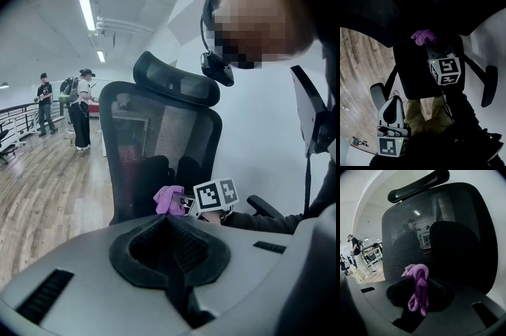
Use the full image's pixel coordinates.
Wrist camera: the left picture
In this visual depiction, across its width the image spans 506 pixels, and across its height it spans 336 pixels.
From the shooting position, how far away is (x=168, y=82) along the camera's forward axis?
292mm

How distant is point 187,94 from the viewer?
33.7 centimetres

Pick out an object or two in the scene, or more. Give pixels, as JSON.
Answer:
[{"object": "dark metal railing", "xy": [10, 114]}, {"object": "plain white wall", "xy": [263, 151]}, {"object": "pale wood-plank floor", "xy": [33, 190]}]

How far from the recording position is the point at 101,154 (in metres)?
1.655

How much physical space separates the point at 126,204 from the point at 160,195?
0.413ft

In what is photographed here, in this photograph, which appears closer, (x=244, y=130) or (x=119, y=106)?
(x=119, y=106)

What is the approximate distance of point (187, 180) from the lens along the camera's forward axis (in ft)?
1.422

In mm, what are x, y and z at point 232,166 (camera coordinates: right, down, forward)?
(345, -4, 483)

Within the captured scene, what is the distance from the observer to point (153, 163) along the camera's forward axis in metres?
0.342

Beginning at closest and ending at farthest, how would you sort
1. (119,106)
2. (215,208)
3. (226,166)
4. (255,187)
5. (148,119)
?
1. (215,208)
2. (119,106)
3. (148,119)
4. (255,187)
5. (226,166)

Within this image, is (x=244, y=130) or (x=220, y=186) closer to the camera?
(x=220, y=186)

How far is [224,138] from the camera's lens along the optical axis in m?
0.510

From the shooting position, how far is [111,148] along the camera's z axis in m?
0.263

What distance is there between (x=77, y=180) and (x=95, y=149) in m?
0.945

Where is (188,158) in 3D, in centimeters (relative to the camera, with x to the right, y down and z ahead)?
(8.9, -4.1, 42.0)

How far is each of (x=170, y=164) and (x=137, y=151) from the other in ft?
0.439

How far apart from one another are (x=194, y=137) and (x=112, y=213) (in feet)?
3.184

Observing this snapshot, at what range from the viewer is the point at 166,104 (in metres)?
0.333
